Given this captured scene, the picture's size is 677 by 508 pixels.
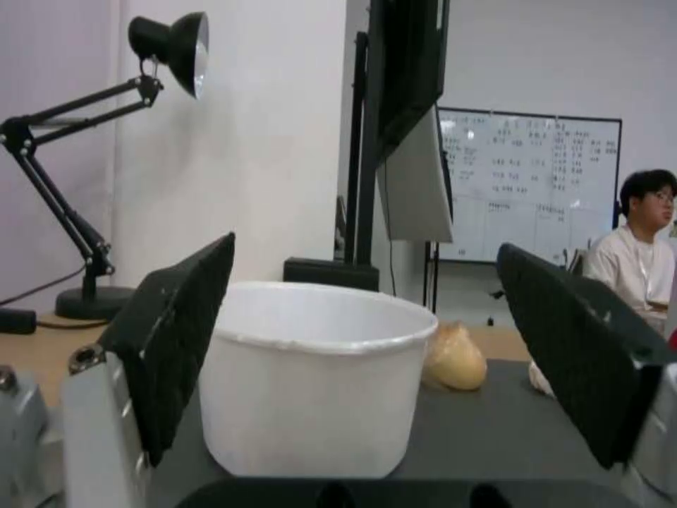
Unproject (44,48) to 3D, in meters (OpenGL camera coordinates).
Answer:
(-0.639, 0.338, -0.736)

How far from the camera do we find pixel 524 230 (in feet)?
9.129

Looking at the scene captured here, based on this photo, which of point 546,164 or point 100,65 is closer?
point 100,65

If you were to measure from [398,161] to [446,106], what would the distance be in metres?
1.097

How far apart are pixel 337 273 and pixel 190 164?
0.411 meters

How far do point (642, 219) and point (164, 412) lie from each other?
98.29 inches

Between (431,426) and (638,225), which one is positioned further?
(638,225)

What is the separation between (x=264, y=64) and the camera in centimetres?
79.9

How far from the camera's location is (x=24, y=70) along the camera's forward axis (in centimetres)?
73.2

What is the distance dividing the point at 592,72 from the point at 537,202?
2.920 feet

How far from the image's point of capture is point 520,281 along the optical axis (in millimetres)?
108

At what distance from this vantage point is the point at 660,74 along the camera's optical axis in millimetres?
2707

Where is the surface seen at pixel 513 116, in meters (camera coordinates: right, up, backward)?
(1.392, 0.834, -2.710)

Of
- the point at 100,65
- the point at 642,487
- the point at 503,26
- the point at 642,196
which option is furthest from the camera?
the point at 503,26

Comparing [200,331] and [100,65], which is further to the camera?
[100,65]

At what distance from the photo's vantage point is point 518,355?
1.937ft

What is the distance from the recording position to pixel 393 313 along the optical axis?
1.211 ft

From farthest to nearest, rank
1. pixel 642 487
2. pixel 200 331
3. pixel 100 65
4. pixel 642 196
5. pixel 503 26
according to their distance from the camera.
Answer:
pixel 503 26, pixel 642 196, pixel 100 65, pixel 200 331, pixel 642 487

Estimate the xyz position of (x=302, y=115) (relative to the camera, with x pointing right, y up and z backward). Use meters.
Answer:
(-0.086, 0.249, -0.809)

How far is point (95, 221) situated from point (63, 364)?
1.417 ft

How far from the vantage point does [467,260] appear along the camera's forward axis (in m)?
2.780

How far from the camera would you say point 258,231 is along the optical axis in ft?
2.664

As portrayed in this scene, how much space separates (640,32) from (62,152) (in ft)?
12.358
